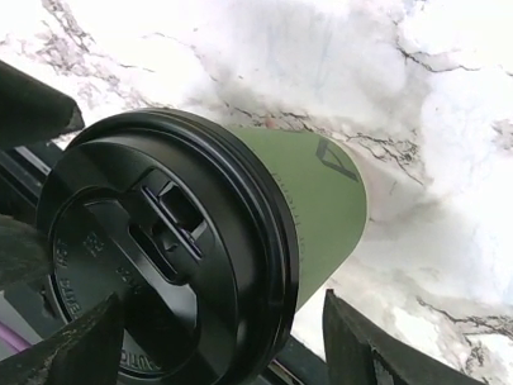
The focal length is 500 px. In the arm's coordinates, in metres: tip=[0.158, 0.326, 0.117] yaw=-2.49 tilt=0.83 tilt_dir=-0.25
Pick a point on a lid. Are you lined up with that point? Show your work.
Lid: at (166, 269)
Spot straight below the gripper: (222, 311)
Error right in the picture ≈ -0.004 m
Error up in the picture ≈ 0.018 m
Picture right, in the arm's axes = (cos(yaw), sin(yaw)) = (cos(-2.49), sin(-2.49)) = (-0.795, -0.606)
Picture up, in the arm's axes = (-sin(yaw), cos(yaw)) = (0.606, -0.795)
Move = error right * picture right + error up * picture up = -0.004 * (-0.795, -0.606) + 0.018 * (0.606, -0.795) = (0.014, -0.012) m
New position = tip + move = (0.158, 0.326) + (0.014, -0.012) = (0.172, 0.314) m
Length of the move = sqrt(0.014^2 + (-0.012)^2) = 0.018 m
Lined up (within 0.02 m)? 0.018 < 0.02, so yes
